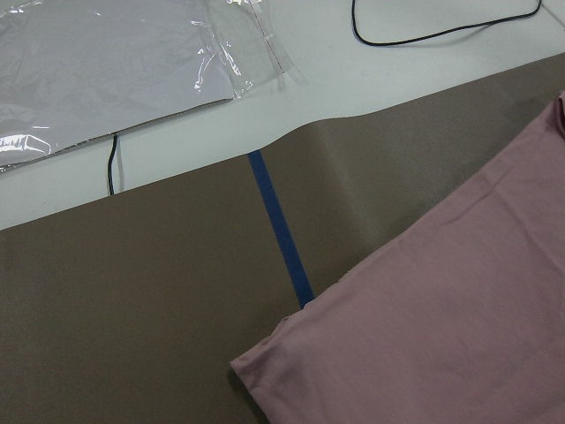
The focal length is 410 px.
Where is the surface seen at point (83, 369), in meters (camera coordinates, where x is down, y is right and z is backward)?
(0.096, -0.123, -0.253)

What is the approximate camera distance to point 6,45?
0.570m

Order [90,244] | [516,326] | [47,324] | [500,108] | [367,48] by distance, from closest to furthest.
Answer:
[516,326], [47,324], [90,244], [500,108], [367,48]

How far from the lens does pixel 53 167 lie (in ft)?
1.522

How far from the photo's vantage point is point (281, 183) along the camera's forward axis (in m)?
0.300

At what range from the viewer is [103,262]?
0.286 m

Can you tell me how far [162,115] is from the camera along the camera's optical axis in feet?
1.583

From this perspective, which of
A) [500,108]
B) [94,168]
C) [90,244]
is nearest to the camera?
[90,244]

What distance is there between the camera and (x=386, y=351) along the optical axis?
0.240 m

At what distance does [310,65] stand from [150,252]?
325mm

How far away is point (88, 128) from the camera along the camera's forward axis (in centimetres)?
48.3

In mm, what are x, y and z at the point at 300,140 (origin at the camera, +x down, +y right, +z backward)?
(-57, 14, -315)

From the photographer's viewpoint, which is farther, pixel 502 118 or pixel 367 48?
pixel 367 48

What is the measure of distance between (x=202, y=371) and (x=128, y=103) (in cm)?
36.6

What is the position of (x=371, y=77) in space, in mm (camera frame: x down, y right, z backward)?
(-161, 104, -483)

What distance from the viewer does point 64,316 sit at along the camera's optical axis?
0.270 metres

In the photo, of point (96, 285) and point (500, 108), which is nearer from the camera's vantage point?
point (96, 285)

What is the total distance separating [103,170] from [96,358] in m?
0.257

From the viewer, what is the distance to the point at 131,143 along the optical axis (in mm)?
469

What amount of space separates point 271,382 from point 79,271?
0.153 metres

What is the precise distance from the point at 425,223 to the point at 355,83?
26.2 cm

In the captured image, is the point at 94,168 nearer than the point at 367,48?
Yes

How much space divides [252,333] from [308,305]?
38mm
